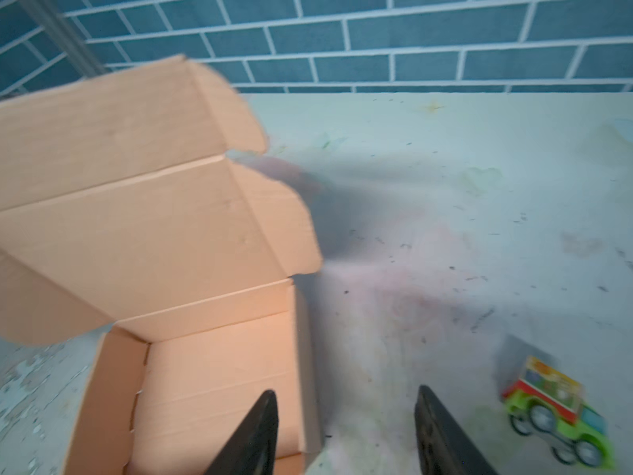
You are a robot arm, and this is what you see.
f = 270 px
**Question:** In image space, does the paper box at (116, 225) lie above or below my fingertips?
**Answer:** above

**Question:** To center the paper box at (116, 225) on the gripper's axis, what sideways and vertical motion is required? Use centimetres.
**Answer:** left by 11.8, up by 3.4

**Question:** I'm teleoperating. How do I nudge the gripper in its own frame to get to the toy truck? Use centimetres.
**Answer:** right by 11.7, down by 5.5, forward by 3.5

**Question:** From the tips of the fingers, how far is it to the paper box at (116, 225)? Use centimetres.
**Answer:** 14.2

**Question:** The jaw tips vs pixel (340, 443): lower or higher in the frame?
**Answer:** higher

